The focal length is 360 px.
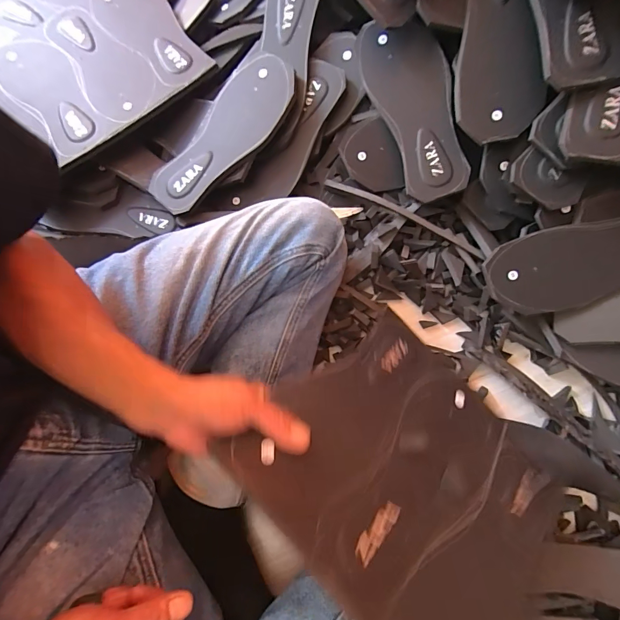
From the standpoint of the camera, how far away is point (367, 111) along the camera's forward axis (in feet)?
1.64

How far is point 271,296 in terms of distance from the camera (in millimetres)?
406

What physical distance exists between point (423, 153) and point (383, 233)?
0.377 feet

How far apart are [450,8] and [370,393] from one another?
18.38 inches

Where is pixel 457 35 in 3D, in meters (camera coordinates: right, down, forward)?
(0.180, -0.335, 0.443)

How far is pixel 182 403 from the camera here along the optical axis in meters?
0.29

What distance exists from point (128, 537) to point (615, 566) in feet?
1.62

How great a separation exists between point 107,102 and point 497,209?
0.57 meters

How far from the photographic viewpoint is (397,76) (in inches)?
19.30

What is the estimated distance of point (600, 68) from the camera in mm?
374

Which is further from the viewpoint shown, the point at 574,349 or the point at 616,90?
the point at 574,349

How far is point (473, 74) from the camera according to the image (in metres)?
0.43

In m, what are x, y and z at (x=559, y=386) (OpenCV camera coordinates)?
(0.337, 0.104, 0.490)

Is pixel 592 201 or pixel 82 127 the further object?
pixel 82 127

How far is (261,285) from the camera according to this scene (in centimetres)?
39.4

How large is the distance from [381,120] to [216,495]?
514 mm

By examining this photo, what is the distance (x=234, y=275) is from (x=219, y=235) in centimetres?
5.0

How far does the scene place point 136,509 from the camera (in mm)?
349

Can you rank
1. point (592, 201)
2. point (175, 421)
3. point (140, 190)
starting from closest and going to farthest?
1. point (175, 421)
2. point (592, 201)
3. point (140, 190)

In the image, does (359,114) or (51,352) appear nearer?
(51,352)

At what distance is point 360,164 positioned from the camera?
1.662 feet

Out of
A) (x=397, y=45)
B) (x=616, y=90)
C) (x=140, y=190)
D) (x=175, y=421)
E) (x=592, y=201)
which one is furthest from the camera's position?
(x=140, y=190)

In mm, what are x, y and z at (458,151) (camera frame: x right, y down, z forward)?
(192, -206, 471)
